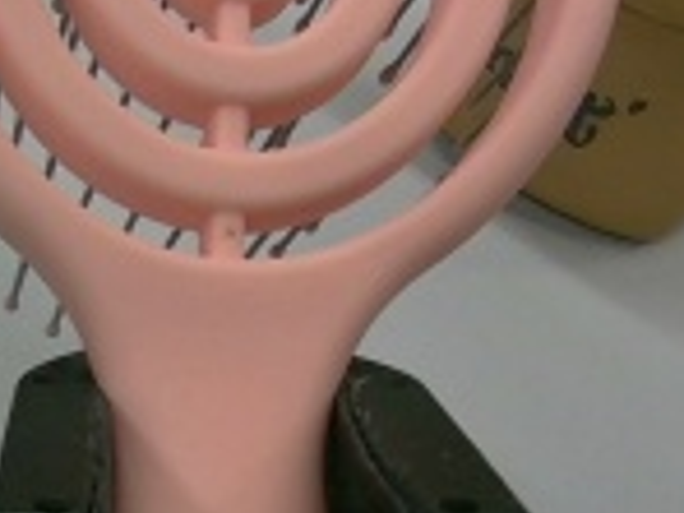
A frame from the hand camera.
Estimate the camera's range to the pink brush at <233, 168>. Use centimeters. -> around 8.9 cm
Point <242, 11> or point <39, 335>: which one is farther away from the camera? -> point <39, 335>
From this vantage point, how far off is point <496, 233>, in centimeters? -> around 26.3 cm
